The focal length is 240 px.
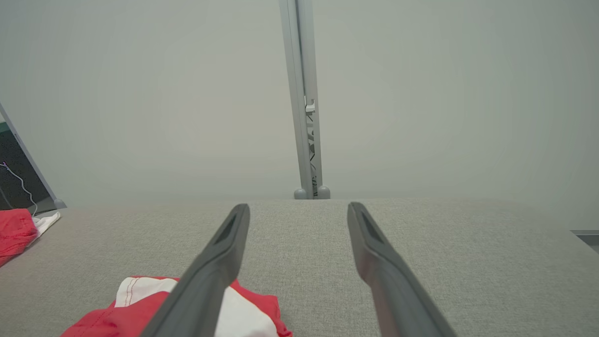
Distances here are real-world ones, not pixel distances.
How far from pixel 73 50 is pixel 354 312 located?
0.947 meters

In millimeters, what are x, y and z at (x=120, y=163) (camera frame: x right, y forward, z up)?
(-596, 795, 17)

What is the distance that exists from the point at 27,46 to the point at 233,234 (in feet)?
3.411

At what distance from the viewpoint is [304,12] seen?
0.597 meters

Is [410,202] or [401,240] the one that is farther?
[410,202]

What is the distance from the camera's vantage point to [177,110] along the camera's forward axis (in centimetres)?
70.8

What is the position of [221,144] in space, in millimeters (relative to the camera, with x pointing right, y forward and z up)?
(-235, 731, 72)

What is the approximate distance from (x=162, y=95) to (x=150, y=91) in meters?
0.036

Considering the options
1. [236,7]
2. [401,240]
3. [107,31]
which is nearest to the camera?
[401,240]

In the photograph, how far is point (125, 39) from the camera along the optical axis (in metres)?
0.652

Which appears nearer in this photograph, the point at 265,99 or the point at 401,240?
the point at 401,240

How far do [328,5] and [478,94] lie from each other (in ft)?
1.362

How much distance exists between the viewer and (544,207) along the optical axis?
26.45 inches

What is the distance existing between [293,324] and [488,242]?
0.272 meters

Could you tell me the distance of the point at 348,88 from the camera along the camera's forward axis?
2.106 feet

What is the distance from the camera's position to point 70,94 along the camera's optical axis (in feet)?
2.367

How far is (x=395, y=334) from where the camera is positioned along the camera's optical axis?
57 mm

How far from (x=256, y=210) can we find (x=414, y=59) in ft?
1.666

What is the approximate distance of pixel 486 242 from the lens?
310 mm

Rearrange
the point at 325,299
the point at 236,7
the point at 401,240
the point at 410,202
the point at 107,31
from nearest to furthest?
the point at 325,299
the point at 401,240
the point at 410,202
the point at 236,7
the point at 107,31

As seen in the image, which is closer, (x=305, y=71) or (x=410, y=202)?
(x=410, y=202)

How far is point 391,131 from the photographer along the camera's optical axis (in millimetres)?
665

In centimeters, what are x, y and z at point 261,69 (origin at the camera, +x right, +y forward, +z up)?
(-9.8, 64.6, 25.4)
